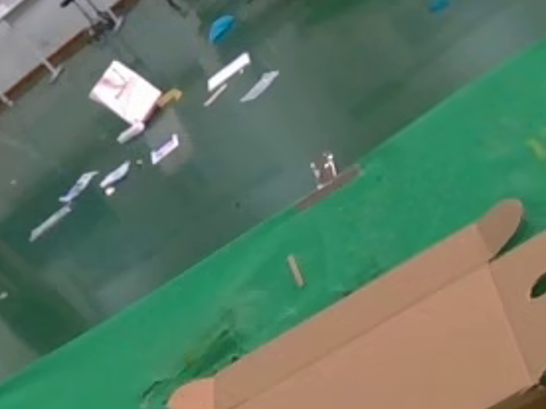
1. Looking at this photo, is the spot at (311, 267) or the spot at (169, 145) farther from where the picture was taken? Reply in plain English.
That's the spot at (169, 145).
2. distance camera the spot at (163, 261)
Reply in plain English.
Its depth is about 287 centimetres.
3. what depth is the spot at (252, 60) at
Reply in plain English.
402 centimetres from the camera.
